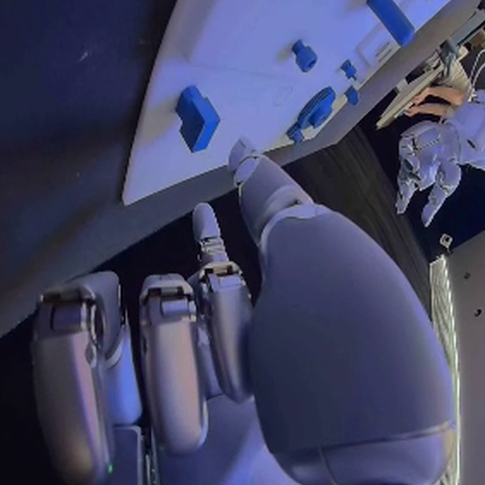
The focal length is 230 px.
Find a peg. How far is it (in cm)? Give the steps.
Location: (198, 117)
Endpoints: (182, 91), (209, 143)
Size in the image = √((209 - 182)² + (143 - 91)²) = 59 px
Actual size ≈ 3.0 cm
Depth = focal length · actual size / size in the image = 230 · 3.0 / 59 = 11.7 cm
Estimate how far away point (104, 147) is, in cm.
11.1
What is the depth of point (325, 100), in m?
0.268
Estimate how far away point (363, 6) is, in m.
0.124
